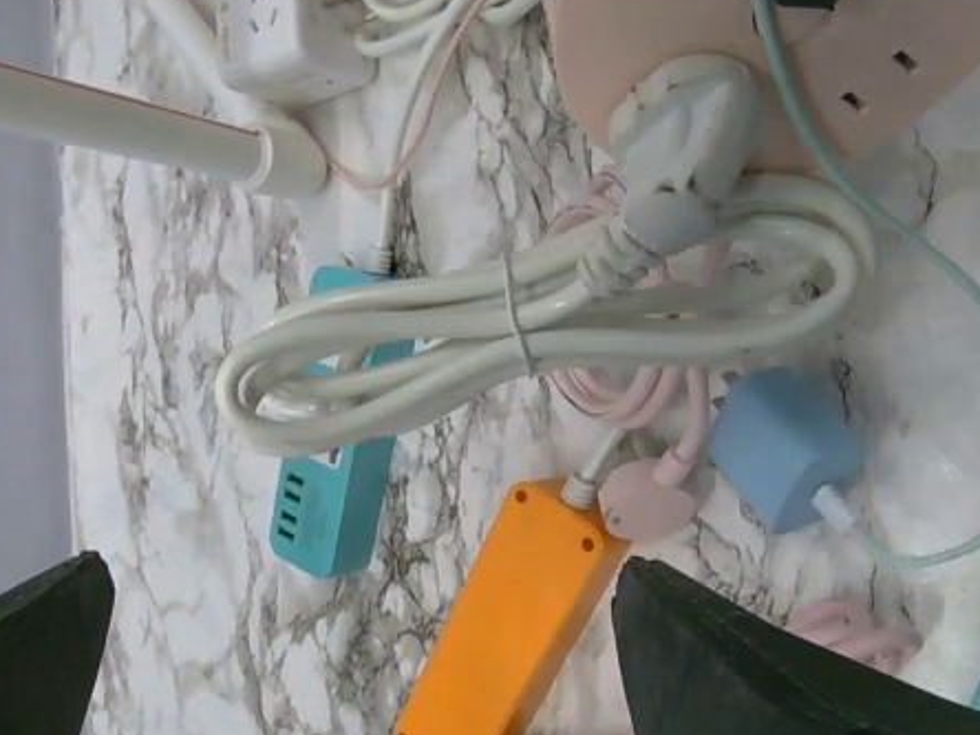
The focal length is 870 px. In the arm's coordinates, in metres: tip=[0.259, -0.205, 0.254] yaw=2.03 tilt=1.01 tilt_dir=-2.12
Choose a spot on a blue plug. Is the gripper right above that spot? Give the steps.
Blue plug: at (782, 442)
Going straight down, the gripper lands at: (769, 491)
Offset right in the picture ~ 0.004 m
Offset up in the picture ~ 0.018 m
Picture right, in the arm's axes = (cos(yaw), sin(yaw)) = (cos(2.03), sin(2.03)) = (-0.443, 0.896)
Picture up, in the arm's axes = (-sin(yaw), cos(yaw)) = (-0.896, -0.443)
Move = offset right * picture right + offset up * picture up = 0.004 * (-0.443, 0.896) + 0.018 * (-0.896, -0.443) = (-0.018, -0.004) m
Goal = tip + move = (0.259, -0.205) + (-0.018, -0.004) = (0.241, -0.209) m
Distance to move = sqrt((-0.018)**2 + (-0.004)**2) = 0.018 m
Lined up (within 0.02 m)? 0.018 < 0.02, so yes
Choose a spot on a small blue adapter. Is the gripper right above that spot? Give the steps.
Small blue adapter: at (325, 517)
Going straight down, the gripper lands at: (769, 491)
Offset right in the picture ~ -0.221 m
Offset up in the picture ~ -0.027 m
Picture right, in the arm's axes = (cos(yaw), sin(yaw)) = (cos(2.03), sin(2.03)) = (-0.443, 0.896)
Picture up, in the arm's axes = (-sin(yaw), cos(yaw)) = (-0.896, -0.443)
Move = offset right * picture right + offset up * picture up = -0.221 * (-0.443, 0.896) + (-0.027) * (-0.896, -0.443) = (0.122, -0.186) m
Goal = tip + move = (0.259, -0.205) + (0.122, -0.186) = (0.381, -0.391) m
Distance to move = sqrt(0.122**2 + (-0.186)**2) = 0.222 m
Lined up (within 0.02 m)? 0.222 >= 0.02, so no
